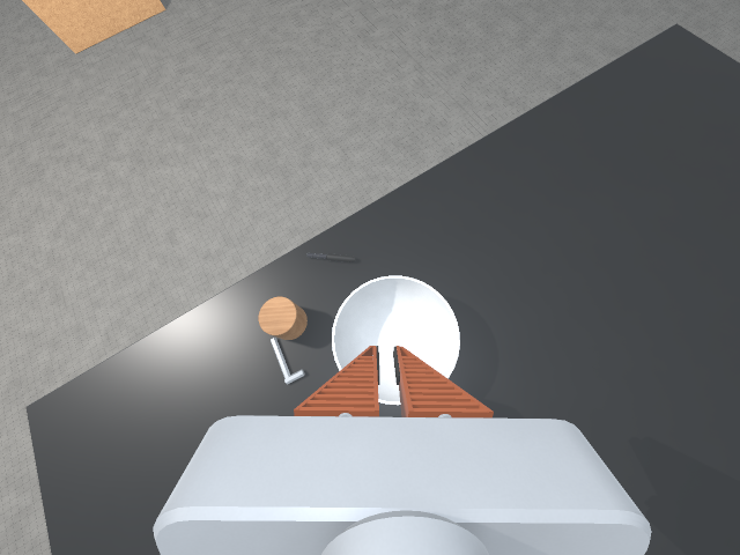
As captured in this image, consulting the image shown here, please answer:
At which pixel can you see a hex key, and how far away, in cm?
(283,363), 40.0 cm

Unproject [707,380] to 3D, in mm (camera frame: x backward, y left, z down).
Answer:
(-353, -384, 118)

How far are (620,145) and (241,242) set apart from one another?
1199 millimetres

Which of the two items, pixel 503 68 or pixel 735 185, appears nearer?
pixel 735 185

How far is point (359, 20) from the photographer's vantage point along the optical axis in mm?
1614

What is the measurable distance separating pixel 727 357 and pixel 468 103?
4.358ft

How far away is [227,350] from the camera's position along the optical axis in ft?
1.376

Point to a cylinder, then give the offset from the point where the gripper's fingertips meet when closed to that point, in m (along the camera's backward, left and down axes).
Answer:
(282, 318), offset (-0.216, 0.115, 0.012)

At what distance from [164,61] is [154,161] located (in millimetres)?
660

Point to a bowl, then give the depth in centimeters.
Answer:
(397, 323), 40.5 centimeters

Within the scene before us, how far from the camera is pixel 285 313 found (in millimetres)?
380

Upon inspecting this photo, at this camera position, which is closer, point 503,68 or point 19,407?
point 19,407

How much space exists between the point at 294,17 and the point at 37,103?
1.445 metres

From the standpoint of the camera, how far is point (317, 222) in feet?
4.102

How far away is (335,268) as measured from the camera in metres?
0.442

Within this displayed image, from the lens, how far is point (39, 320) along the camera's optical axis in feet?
4.039

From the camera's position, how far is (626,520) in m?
0.076

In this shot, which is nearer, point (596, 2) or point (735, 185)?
point (735, 185)

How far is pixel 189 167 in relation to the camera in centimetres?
140.9

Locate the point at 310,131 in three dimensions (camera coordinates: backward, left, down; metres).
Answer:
(-1.407, 0.271, -0.664)
